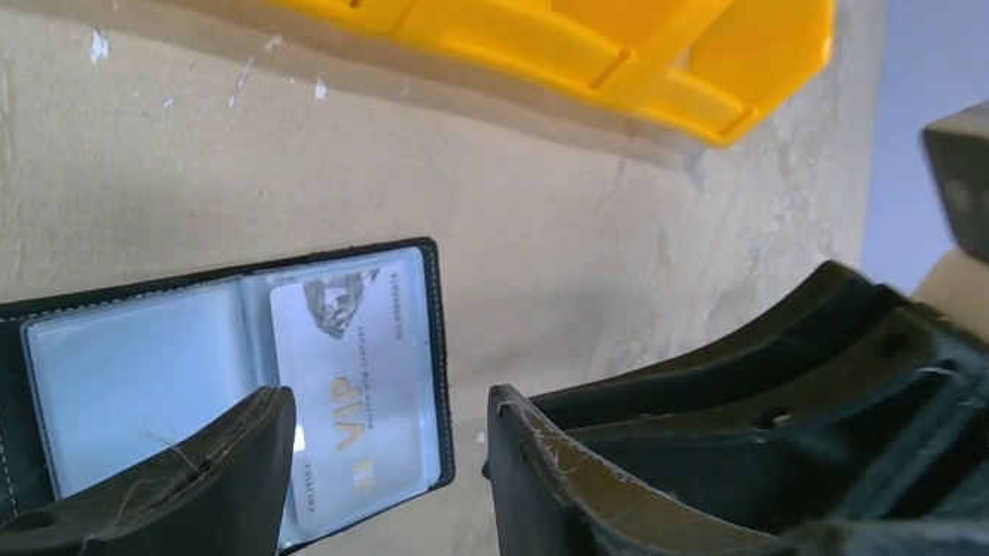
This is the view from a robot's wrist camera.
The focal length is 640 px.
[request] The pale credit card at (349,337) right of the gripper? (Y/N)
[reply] N.
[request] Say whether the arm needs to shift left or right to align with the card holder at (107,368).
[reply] Left.
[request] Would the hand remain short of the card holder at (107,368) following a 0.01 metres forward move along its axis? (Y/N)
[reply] Y.
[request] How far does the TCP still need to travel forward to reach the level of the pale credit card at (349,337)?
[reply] 2.3 inches.
